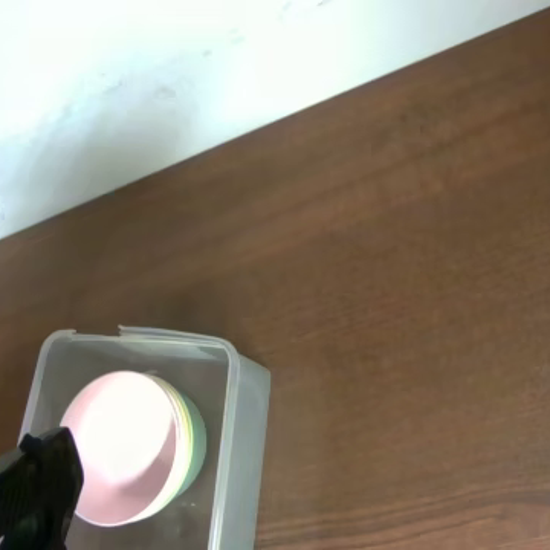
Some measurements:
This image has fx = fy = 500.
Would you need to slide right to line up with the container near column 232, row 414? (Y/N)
N.

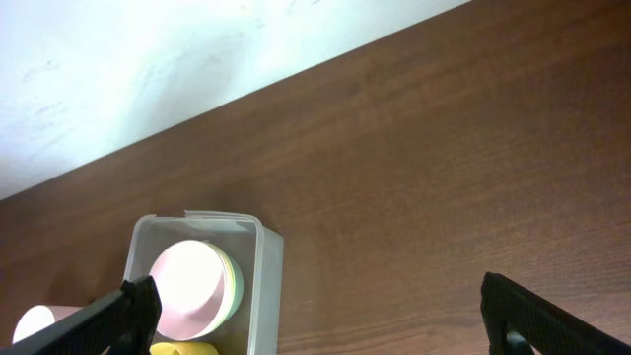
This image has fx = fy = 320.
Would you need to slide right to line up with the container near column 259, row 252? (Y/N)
N.

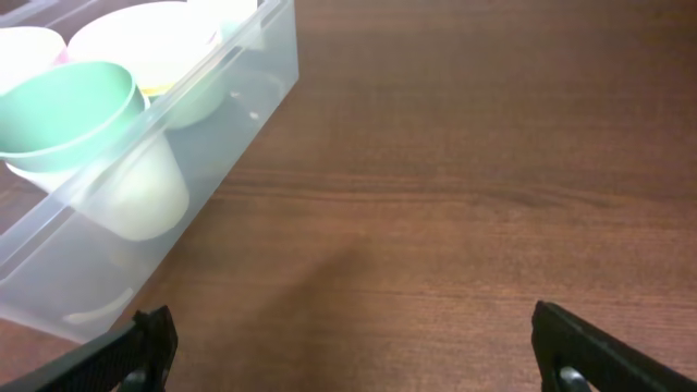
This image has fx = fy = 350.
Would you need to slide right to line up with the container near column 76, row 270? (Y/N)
N.

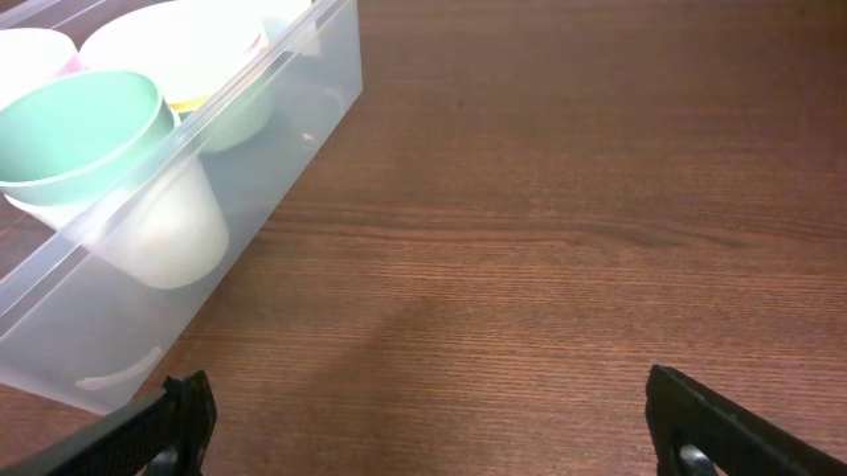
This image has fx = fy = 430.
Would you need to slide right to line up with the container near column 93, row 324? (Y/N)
N.

